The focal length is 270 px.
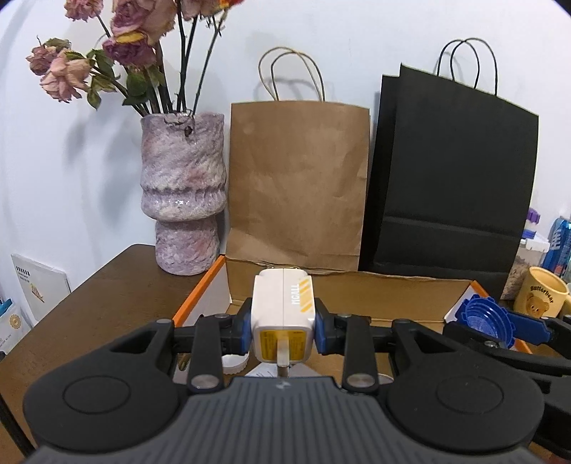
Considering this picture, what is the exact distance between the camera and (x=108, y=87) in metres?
0.26

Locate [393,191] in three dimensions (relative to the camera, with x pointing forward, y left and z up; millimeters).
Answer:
(309, -136, 58)

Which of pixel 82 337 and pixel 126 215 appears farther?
pixel 126 215

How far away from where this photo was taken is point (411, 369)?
6.1cm

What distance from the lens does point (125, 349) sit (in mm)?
72

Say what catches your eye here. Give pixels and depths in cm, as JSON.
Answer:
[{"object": "dried flowers", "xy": [121, 46], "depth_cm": 18.8}, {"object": "charger", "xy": [283, 309], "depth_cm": 12.5}]

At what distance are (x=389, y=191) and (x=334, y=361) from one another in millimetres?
210

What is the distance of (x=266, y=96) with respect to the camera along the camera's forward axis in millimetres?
385

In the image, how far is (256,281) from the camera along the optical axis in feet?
0.47

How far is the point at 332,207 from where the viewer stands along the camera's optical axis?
1.200ft

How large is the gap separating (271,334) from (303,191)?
273 mm

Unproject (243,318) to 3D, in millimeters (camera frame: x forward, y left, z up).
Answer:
(112, 18, -35)

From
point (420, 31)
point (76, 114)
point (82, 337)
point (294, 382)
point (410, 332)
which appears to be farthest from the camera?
point (76, 114)

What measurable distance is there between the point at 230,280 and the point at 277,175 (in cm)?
15.8

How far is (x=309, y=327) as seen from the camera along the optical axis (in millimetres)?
116

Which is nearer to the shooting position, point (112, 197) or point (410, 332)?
point (410, 332)

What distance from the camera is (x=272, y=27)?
0.33m

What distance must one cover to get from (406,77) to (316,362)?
1.140ft
